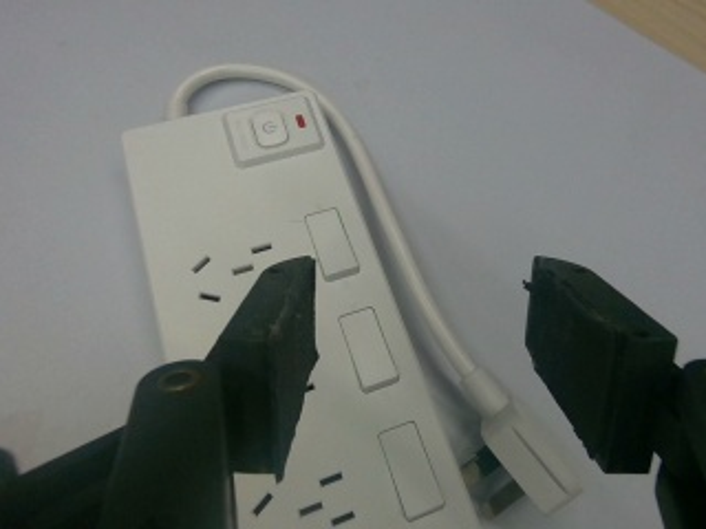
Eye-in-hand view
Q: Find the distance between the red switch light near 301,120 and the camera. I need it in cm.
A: 21.1 cm.
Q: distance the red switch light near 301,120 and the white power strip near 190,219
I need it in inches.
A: 2.5 in.
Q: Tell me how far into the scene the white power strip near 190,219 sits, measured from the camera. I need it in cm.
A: 19.5 cm.
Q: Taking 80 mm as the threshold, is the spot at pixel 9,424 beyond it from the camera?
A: Yes.
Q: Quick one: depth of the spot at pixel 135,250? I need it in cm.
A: 21.5 cm.
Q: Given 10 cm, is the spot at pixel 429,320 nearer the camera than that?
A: No.
